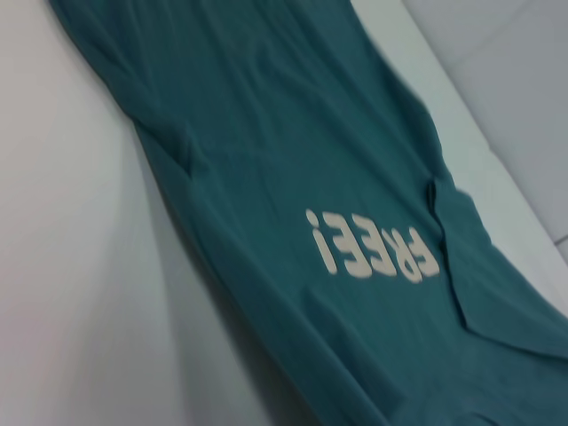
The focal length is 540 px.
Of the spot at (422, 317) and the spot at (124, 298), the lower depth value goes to the spot at (124, 298).
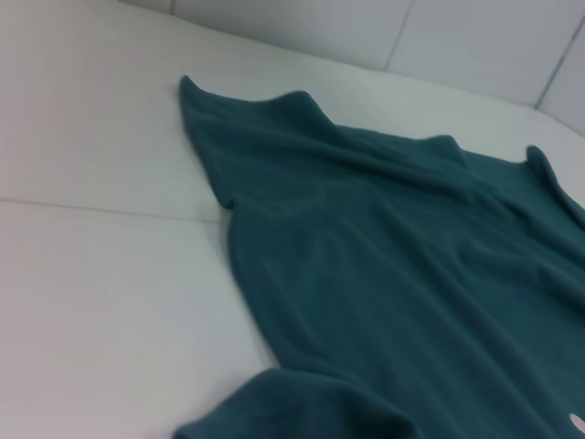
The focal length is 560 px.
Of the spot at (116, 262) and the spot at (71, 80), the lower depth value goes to the spot at (116, 262).
